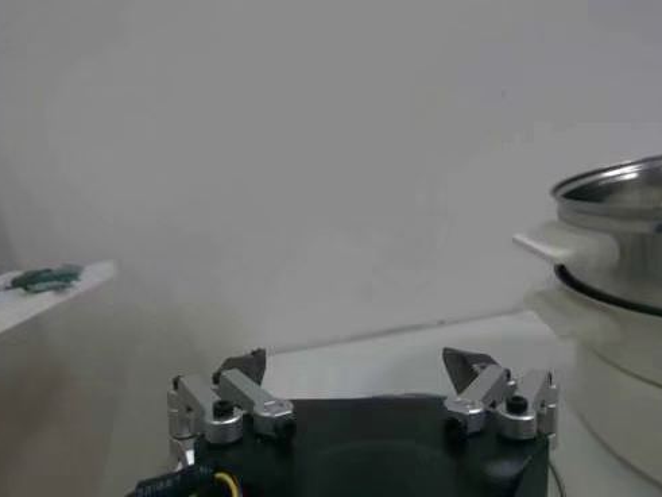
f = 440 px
Tell me how far into the scene the spot at (155, 254) sits, measured from the camera. Answer in a sentence.
The range from the camera to the spot at (155, 254) is 27.4 in.
What is the distance between the camera and the spot at (457, 319)? Answer in a sentence.
Looking through the camera, the spot at (457, 319) is about 27.5 in away.
Check whether the distance from the camera to the spot at (139, 405) exceeds 20 in.
Yes.
Give the depth of the spot at (418, 269) relative to the camera. Answer in a sentence.
The spot at (418, 269) sits 26.9 in from the camera.
How much distance lies between the spot at (309, 80) and the spot at (395, 226), point to point? Answer in a sentence.
From the spot at (309, 80) to the spot at (395, 226) it is 9.6 in.
Roughly how far is the spot at (457, 319) from the spot at (139, 405) in the actual scene? Answer in a sentence.
The straight-line distance between the spot at (457, 319) and the spot at (139, 405) is 21.9 in.
Say the depth of the spot at (395, 226). Answer in a sentence.
The image puts the spot at (395, 226) at a depth of 26.4 in.
Judge whether the spot at (309, 80) lies more than 10 in away from the camera.
Yes.
